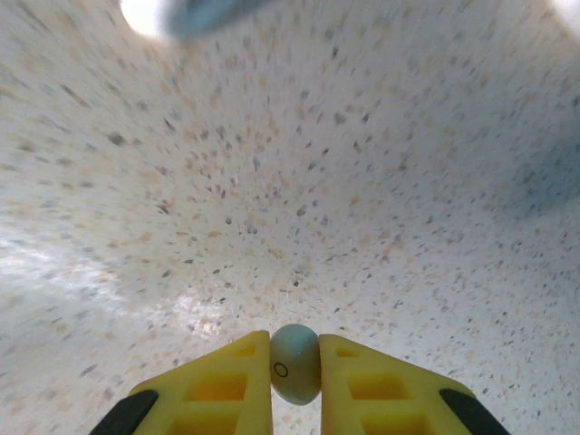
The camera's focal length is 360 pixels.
**I need the actual distance from point (423, 158) to point (294, 170), not the on-screen one. No need to be exact.**
5 centimetres

**Quick one: depth of point (458, 53)? No need to be exact.**
13 centimetres

**Can you estimate how far point (458, 53) is from point (490, 120)? No need to be exact.**
3 centimetres

